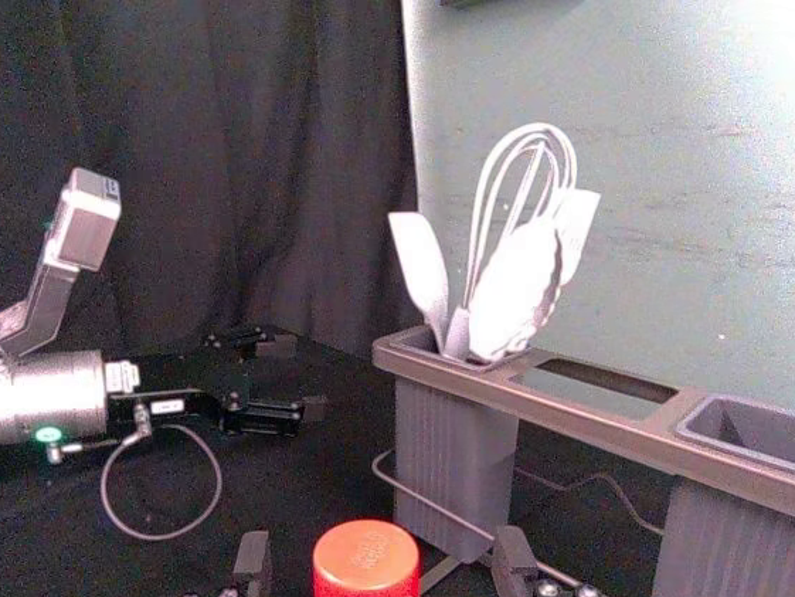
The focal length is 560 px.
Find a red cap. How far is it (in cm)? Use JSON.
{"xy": [364, 559], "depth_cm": 15.2}
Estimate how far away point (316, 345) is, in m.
0.80
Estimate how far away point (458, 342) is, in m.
0.30
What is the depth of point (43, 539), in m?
0.41
